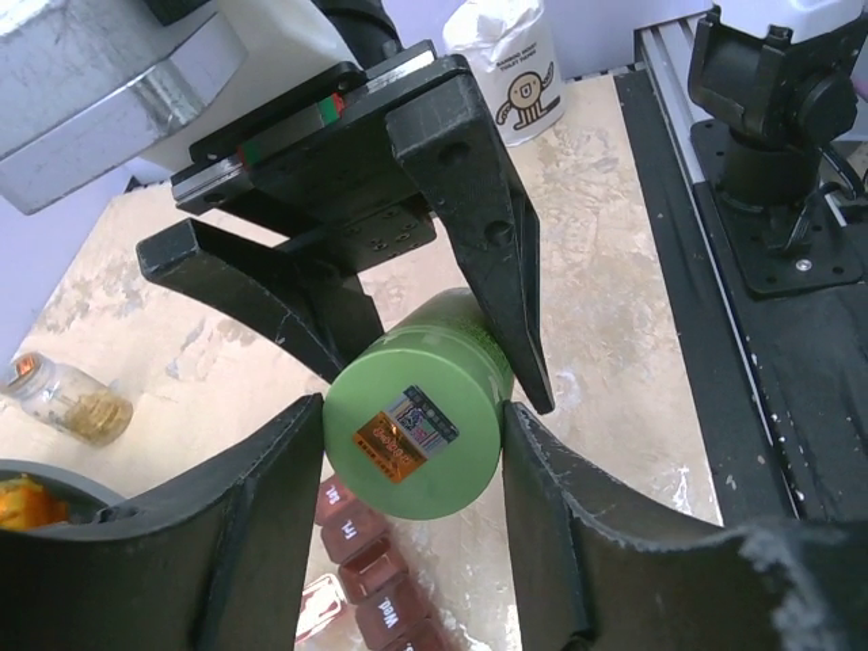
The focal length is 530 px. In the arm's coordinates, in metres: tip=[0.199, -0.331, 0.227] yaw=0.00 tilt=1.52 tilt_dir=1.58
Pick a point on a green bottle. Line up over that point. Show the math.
Green bottle: at (414, 410)
Going straight down, the gripper lands at: (413, 416)
Offset right in the picture: about 0.004 m
Offset up in the picture: about -0.004 m
Picture right, in the arm's axes = (cos(yaw), sin(yaw)) = (cos(0.00), sin(0.00)) = (1.000, 0.000)
Picture up, in the arm's axes = (-sin(yaw), cos(yaw)) = (0.000, 1.000)
Move = offset right * picture right + offset up * picture up = 0.004 * (1.000, 0.000) + (-0.004) * (0.000, 1.000) = (0.004, -0.004) m
New position = tip + move = (0.199, -0.331) + (0.004, -0.004) = (0.203, -0.335) m
Distance to move = sqrt(0.004^2 + (-0.004)^2) = 0.006 m
Lined up already (within 0.02 m)? 0.006 < 0.02, so yes
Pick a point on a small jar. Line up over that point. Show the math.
Small jar: at (58, 393)
Going straight down, the gripper lands at: (413, 416)
Offset right in the picture: about -0.369 m
Offset up in the picture: about 0.159 m
Picture right, in the arm's axes = (cos(yaw), sin(yaw)) = (cos(0.00), sin(0.00)) = (1.000, 0.000)
Picture up, in the arm's axes = (-sin(yaw), cos(yaw)) = (0.000, 1.000)
Move = offset right * picture right + offset up * picture up = -0.369 * (1.000, 0.000) + 0.159 * (0.000, 1.000) = (-0.369, 0.159) m
New position = tip + move = (0.199, -0.331) + (-0.369, 0.159) = (-0.170, -0.172) m
Distance to move = sqrt((-0.369)^2 + 0.159^2) = 0.402 m
Lined up already (within 0.02 m)? 0.402 >= 0.02, so no
